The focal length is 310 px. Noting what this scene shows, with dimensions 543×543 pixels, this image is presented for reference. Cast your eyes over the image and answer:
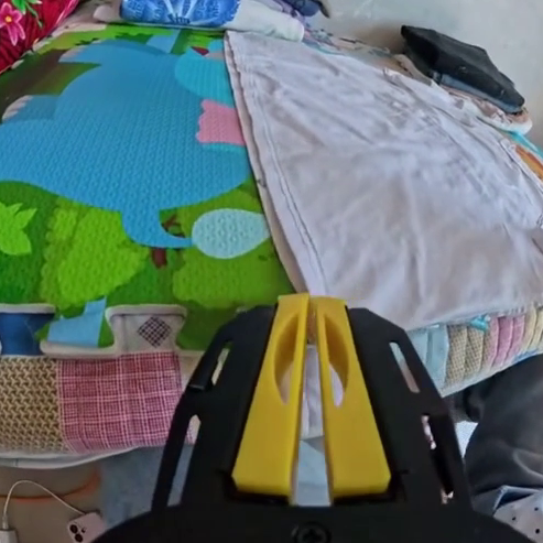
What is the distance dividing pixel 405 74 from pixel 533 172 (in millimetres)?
504

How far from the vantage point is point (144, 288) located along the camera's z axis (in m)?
0.203

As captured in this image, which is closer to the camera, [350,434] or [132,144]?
[350,434]

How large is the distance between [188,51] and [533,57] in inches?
63.21

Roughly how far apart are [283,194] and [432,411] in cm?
24.3

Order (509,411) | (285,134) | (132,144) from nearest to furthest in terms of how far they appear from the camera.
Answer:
(132,144) < (285,134) < (509,411)

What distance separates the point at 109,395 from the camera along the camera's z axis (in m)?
0.181

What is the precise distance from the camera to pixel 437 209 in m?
0.335

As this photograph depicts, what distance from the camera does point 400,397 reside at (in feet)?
0.238

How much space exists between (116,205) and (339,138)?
284 millimetres

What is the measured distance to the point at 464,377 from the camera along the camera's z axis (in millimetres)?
290

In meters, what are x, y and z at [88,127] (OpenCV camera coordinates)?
(-0.194, -0.149, 0.279)

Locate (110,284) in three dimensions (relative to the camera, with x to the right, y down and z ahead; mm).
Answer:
(-109, 8, 197)

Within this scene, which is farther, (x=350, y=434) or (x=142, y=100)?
(x=142, y=100)

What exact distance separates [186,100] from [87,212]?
211mm

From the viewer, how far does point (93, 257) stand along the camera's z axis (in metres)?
0.203

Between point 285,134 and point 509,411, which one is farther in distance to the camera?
point 509,411

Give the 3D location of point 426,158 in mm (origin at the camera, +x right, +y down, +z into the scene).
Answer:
(228, -176, 412)

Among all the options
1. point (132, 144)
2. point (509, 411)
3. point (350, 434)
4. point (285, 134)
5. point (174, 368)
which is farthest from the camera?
point (509, 411)

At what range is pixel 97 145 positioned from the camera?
0.871 feet

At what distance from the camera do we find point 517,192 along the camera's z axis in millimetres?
454

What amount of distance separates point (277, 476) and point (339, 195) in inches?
11.22

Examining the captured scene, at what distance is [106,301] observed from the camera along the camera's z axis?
19.0 centimetres
